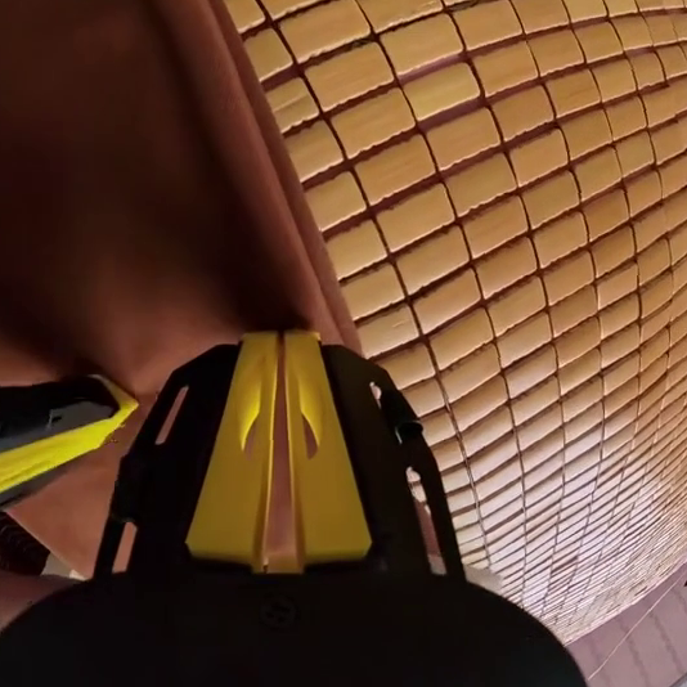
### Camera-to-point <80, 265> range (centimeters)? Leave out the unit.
12.8

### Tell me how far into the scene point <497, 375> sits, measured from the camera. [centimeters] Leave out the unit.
24.1

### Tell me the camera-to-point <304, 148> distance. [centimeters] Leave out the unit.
15.8

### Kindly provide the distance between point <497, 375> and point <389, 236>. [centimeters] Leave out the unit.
12.5

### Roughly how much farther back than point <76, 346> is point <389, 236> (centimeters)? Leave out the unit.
4.5

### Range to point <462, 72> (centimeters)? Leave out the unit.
15.8

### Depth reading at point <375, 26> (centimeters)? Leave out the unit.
13.8

